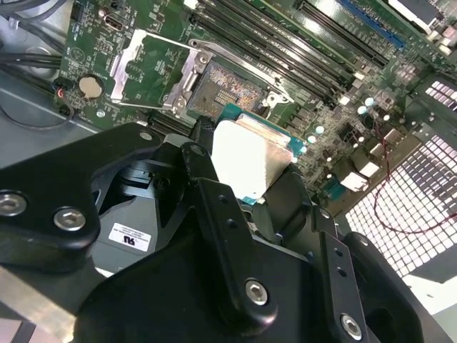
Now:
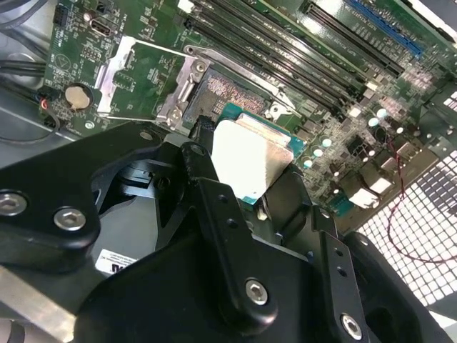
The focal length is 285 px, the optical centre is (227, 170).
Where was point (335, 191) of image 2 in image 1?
[328, 176]
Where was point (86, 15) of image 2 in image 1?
[100, 11]
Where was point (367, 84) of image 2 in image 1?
[355, 74]
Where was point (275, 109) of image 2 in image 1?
[272, 98]
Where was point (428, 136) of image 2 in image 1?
[413, 123]
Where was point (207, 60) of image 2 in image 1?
[209, 52]
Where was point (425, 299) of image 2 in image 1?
[406, 267]
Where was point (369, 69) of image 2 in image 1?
[357, 61]
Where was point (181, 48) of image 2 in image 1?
[186, 41]
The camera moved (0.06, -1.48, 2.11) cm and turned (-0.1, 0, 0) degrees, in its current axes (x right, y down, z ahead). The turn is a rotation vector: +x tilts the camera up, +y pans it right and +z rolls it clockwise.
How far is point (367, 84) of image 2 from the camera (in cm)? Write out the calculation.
Match in image 1: (355, 74)
Lens distortion: small
Without the rotation = (355, 74) rotated by (0.1, 0, 0) degrees = (355, 73)
Parallax in x = 355 − 367 = -12 px
Pixels from centre = 355 − 227 = 128 px
Depth = (focal length × move right − pixels from centre × move ahead) / parallax = (285 × 0.06 − 128 × 2.11) / (-12) = (17.1 − 270.08) / (-12) = -252.98 / (-12) = 21.1 cm
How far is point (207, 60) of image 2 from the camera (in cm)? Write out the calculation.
Match in image 1: (209, 52)
Lens distortion: small
Without the rotation = (209, 52) rotated by (0.1, 0, 0) degrees = (209, 51)
Parallax in y = 51 − 60 = -9 px, too small to triangulate
Depth by eye ≈ 21.5 cm
